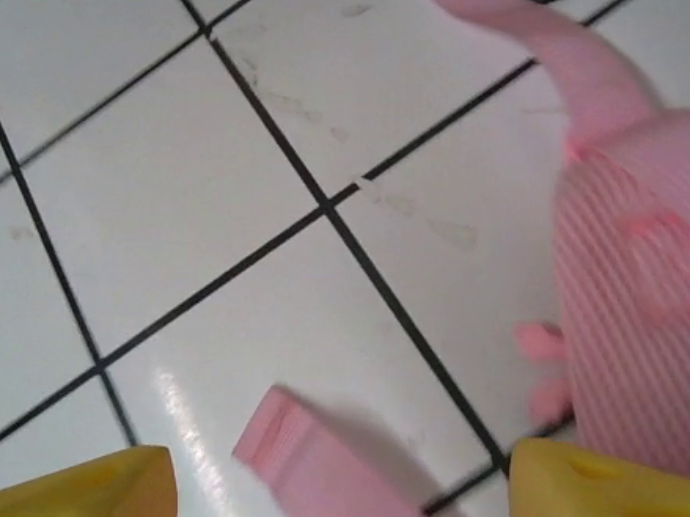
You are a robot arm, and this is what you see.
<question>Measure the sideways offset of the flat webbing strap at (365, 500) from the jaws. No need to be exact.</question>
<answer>Right 0.01 m</answer>
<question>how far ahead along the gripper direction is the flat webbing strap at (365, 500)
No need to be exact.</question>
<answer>0.06 m</answer>
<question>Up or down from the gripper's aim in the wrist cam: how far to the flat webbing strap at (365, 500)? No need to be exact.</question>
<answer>Down 0.08 m</answer>
